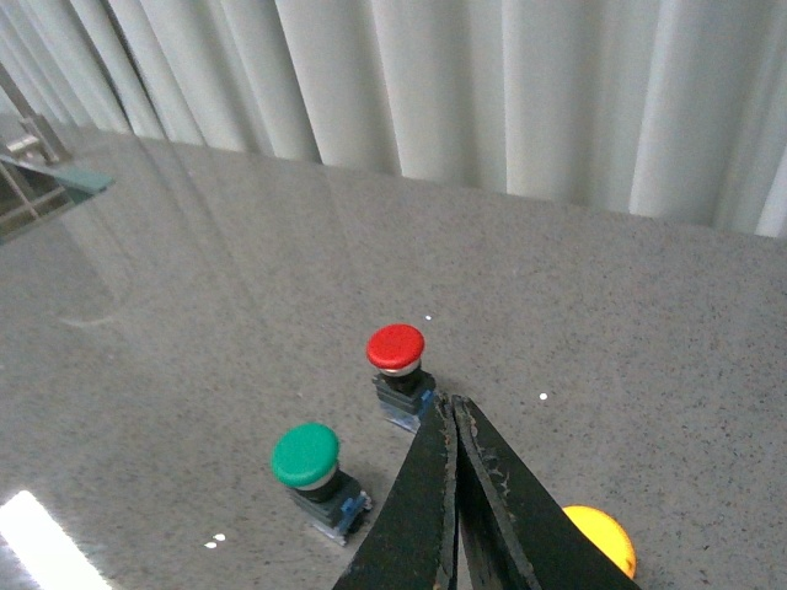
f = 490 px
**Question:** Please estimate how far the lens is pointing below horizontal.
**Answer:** Around 38°.

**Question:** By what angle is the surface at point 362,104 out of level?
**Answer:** Around 85°.

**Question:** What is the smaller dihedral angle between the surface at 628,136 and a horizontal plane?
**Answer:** Around 90°.

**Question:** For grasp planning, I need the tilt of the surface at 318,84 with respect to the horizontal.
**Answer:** Around 86°.

